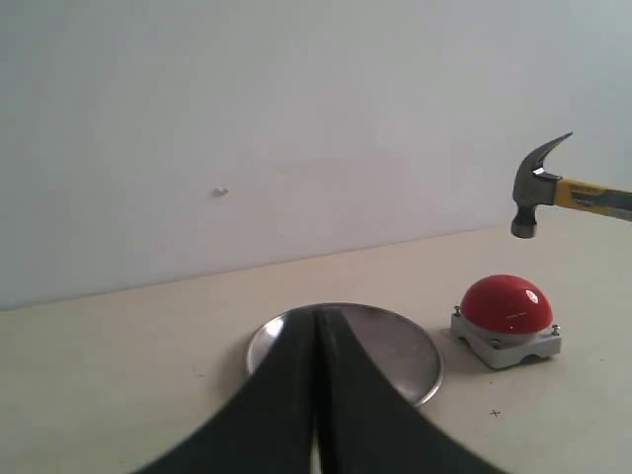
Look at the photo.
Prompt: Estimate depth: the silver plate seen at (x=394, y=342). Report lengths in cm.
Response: 53.4 centimetres

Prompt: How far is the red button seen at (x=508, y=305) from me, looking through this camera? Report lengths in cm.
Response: 49.6 centimetres

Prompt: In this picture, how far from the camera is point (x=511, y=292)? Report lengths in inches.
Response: 19.9 inches

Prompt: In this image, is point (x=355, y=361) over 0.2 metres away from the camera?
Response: no

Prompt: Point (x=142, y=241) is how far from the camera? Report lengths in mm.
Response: 664 millimetres

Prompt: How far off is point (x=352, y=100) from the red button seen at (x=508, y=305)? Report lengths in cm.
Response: 35.7 centimetres

